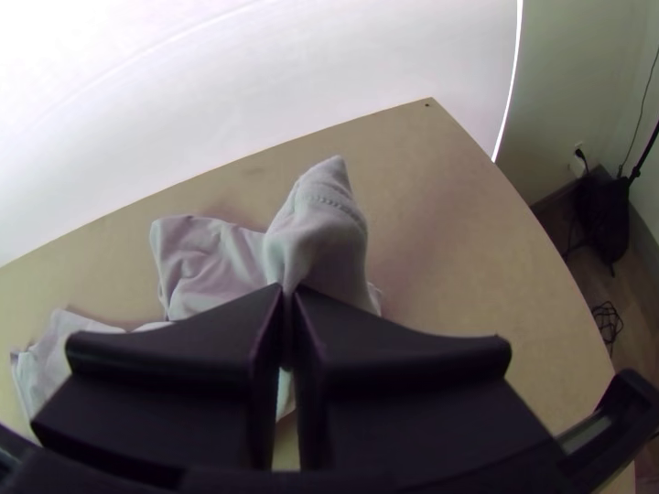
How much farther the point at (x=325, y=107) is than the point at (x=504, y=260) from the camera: 6.5 in.
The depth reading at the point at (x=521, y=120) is 26.0 in.
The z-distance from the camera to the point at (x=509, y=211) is 13.1 in.
